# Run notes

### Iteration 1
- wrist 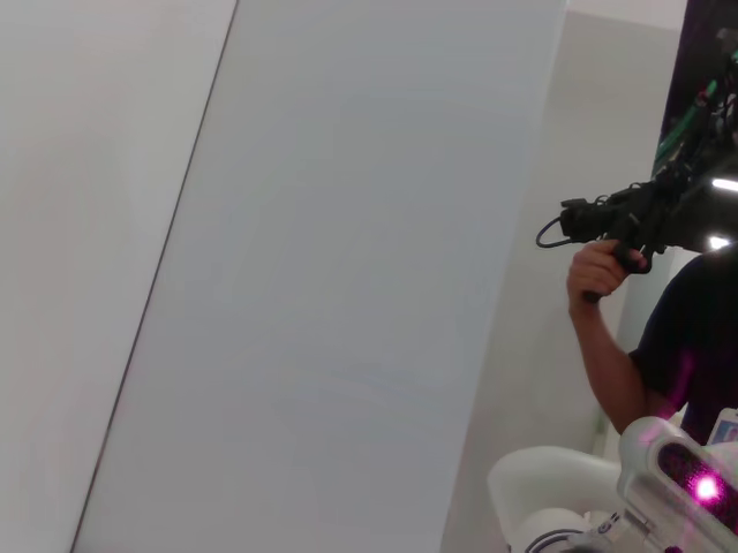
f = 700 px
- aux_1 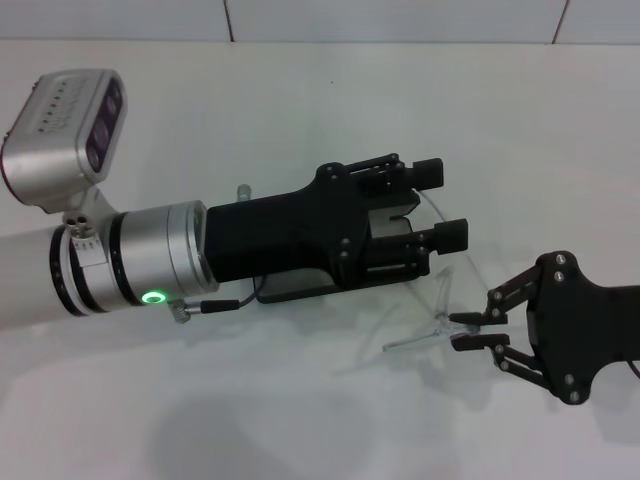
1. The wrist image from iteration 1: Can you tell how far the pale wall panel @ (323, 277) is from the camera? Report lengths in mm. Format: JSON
{"answer_mm": 770}

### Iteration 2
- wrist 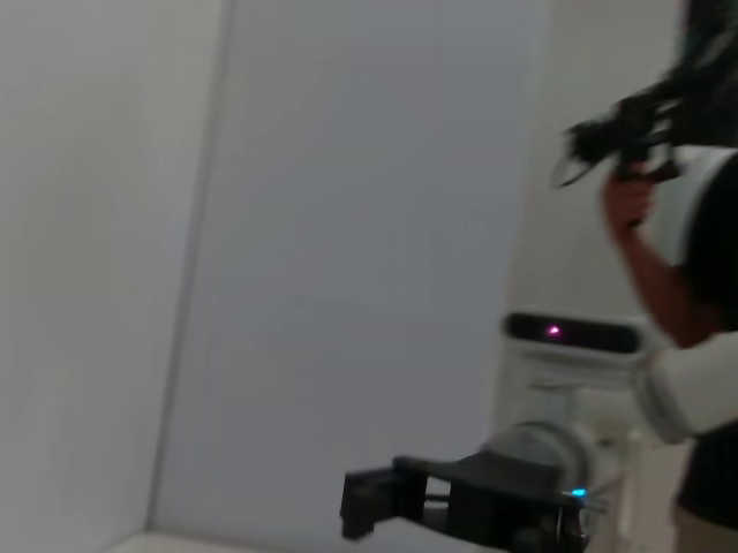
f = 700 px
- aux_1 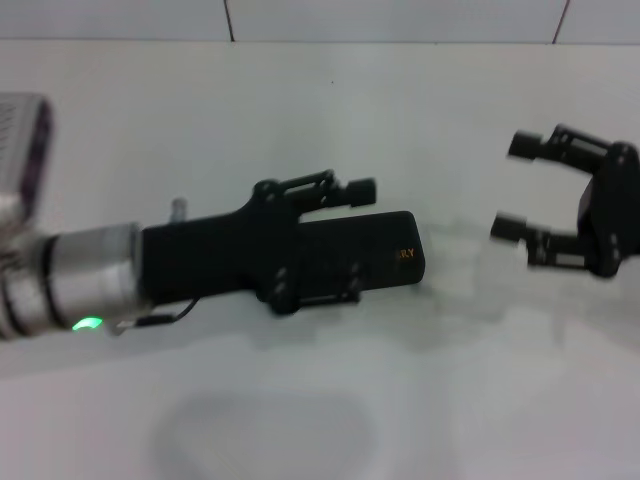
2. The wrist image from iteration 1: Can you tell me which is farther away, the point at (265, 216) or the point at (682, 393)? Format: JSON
{"answer": "point at (682, 393)"}
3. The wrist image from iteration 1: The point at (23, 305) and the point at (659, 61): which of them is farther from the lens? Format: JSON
{"answer": "point at (659, 61)"}
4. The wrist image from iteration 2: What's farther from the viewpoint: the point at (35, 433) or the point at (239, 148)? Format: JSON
{"answer": "point at (239, 148)"}
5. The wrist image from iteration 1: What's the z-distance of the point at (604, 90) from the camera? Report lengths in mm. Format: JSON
{"answer_mm": 1513}
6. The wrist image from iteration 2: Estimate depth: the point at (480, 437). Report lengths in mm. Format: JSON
{"answer_mm": 767}
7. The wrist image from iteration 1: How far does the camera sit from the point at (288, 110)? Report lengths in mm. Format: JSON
{"answer_mm": 802}
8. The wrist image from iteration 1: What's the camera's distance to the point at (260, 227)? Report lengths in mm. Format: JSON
{"answer_mm": 785}
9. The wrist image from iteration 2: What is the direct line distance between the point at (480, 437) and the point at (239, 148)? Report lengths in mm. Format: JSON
{"answer_mm": 433}
